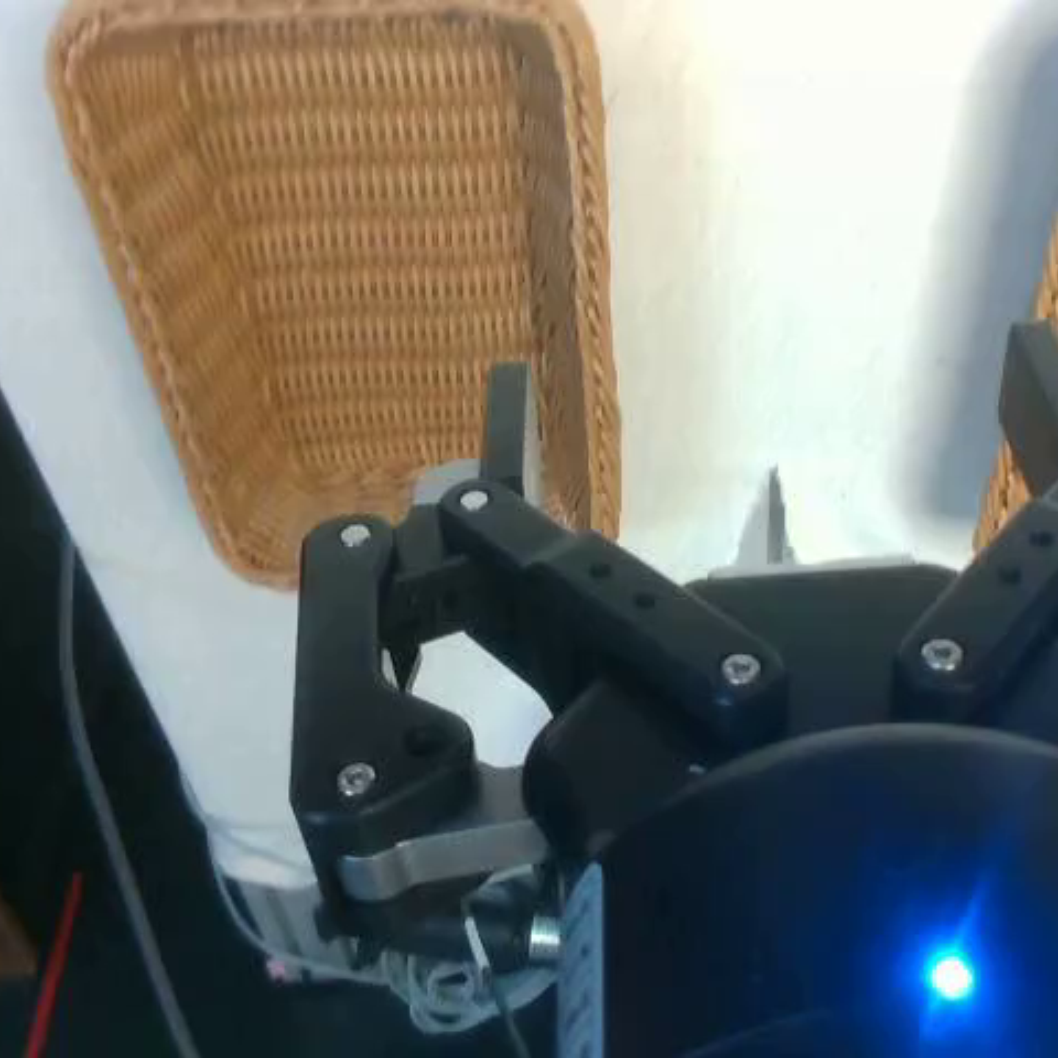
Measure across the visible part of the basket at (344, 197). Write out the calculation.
Physical size ≈ 19.7 cm
Edge pixels: (122, 296), (607, 271)
Apparent size = sqrt((607 - 122)^2 + (296 - 271)^2) = 486 px
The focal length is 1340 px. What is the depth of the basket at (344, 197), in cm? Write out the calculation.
Distance = focal length * physical size / apparent size = 1340 * 19.7 / 486 = 54.3 cm
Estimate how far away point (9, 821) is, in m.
1.150
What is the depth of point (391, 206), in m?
0.580
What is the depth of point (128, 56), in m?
0.498
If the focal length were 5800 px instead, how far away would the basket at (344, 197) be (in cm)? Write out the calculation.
Distance = focal length * physical size / apparent size = 5800 * 19.7 / 486 = 235.1 cm
